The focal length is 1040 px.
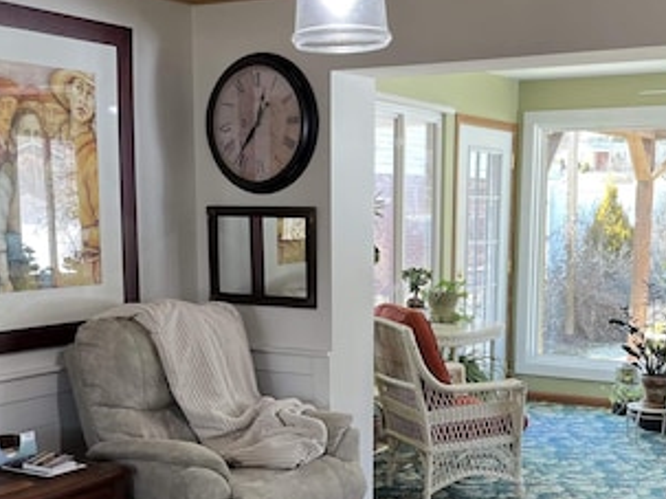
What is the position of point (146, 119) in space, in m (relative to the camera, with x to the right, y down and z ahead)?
(-0.80, -0.55, 4.54)

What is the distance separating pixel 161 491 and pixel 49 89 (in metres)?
1.59

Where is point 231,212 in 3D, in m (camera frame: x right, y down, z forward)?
(-0.45, -0.16, 4.66)

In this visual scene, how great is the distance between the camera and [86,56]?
4.21 meters

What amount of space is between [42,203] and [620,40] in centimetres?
221

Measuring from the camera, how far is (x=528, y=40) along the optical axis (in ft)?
13.0

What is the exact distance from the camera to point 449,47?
412 cm

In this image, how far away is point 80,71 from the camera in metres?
4.18

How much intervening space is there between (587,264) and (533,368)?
89 cm

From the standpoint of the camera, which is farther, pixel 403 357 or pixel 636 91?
pixel 636 91

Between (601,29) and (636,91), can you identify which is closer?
(601,29)

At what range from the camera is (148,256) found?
14.9ft

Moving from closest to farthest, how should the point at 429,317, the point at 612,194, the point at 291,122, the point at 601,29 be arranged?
the point at 601,29, the point at 291,122, the point at 429,317, the point at 612,194

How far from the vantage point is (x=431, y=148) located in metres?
6.96

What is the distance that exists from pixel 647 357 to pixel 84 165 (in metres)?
4.23

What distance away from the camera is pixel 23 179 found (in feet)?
12.8

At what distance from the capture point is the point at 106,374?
3.83 meters

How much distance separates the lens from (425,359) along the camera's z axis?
509 centimetres

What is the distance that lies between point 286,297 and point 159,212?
2.21 feet

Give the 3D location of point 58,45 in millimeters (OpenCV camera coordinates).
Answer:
(-1049, -774, 4081)

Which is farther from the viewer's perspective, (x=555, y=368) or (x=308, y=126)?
(x=555, y=368)

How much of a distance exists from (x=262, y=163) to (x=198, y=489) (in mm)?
1623

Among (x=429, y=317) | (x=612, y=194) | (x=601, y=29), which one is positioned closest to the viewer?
(x=601, y=29)
